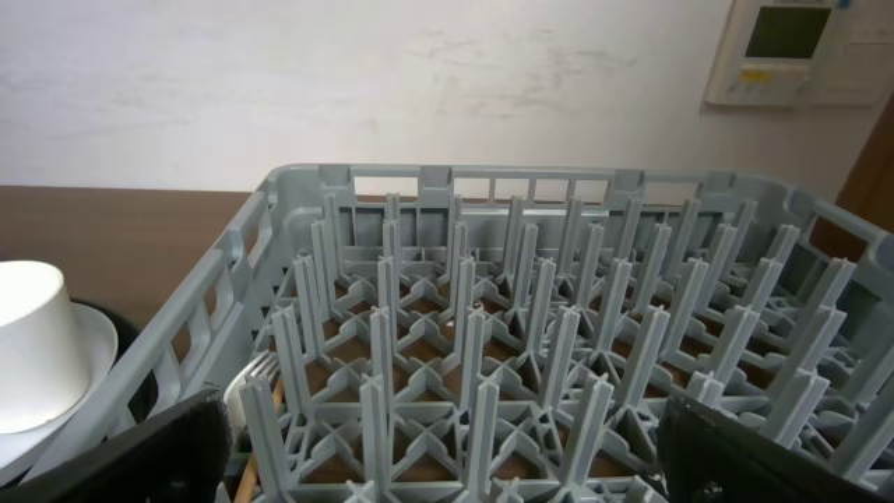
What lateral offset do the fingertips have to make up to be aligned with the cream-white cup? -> Left 22.1 cm
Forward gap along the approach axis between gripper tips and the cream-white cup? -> 12.6 cm
